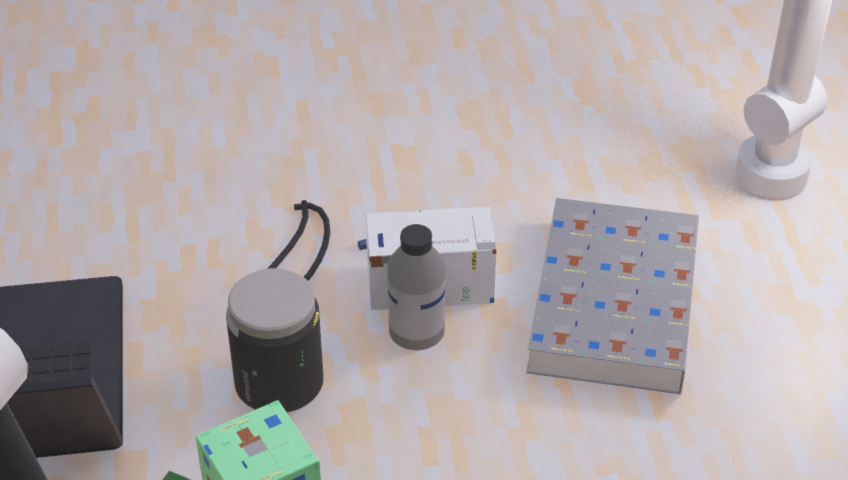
Tell me if the book @ (615, 296) would slide into a 0.064m opening without touching the sides.
Options: Yes | No
No
For the bottle @ (416, 290), is its width over 0.04m?
Options: No | Yes
Yes
What's the range from the camera to the bottle @ (416, 290)?
Options: 3.6m | 2.3m | 1.0m | 1.5m
1.5m
